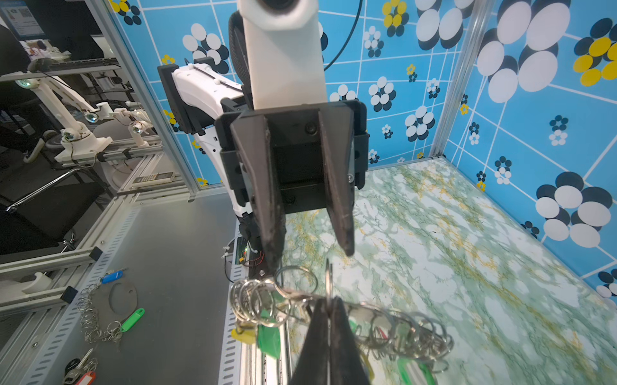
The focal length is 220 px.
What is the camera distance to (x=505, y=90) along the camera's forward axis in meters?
0.66

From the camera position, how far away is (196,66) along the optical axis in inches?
14.93

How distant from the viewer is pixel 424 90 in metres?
0.80

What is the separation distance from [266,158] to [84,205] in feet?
6.41

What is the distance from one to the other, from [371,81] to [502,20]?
0.40 metres

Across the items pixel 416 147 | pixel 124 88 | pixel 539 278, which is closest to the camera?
pixel 539 278

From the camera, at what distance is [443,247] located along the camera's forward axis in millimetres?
604

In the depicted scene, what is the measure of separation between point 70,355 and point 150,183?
1.754 feet

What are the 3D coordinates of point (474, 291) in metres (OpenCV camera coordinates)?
(0.351, 0.233, 0.513)

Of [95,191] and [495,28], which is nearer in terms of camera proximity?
[495,28]

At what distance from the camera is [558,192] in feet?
1.88

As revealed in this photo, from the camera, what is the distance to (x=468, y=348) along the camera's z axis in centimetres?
43.2

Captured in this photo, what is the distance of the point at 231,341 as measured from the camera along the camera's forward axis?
45.3 cm

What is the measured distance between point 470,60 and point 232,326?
1.03m

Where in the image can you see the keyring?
(394,325)

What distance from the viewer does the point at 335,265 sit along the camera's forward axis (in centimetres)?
57.2

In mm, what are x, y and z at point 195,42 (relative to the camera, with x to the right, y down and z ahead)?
(-351, -361, 575)

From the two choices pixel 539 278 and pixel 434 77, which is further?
pixel 434 77
